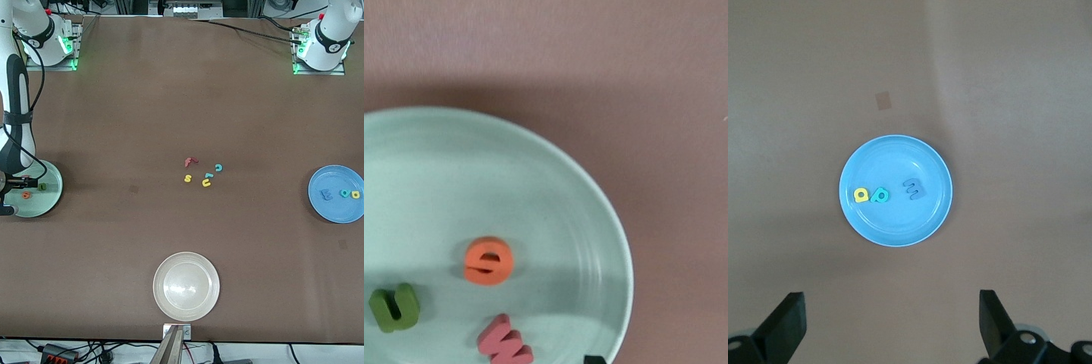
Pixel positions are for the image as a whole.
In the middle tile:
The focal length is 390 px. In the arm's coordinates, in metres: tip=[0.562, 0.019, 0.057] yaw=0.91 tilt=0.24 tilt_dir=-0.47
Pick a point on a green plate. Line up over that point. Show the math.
Green plate: pixel (374, 200)
Spot straight below the gripper: (472, 296)
Error right in the image ~ -0.046 m
Error up in the image ~ 0.058 m
Image right, in the arm's axes = (cos(yaw), sin(yaw)) = (cos(0.91), sin(0.91)) = (0.614, 0.790)
Image up, in the arm's axes = (-sin(yaw), cos(yaw)) = (-0.790, 0.614)
Move = error right * image right + error up * image up = -0.046 * (0.614, 0.790) + 0.058 * (-0.790, 0.614) = (-0.074, -0.001) m
Target = tip + move = (0.562, 0.019) + (-0.074, -0.001) = (0.488, 0.018) m
Length of the move = sqrt((-0.074)**2 + (-0.001)**2) = 0.074 m
Lined up already (within 0.02 m)? 0.074 >= 0.02, so no
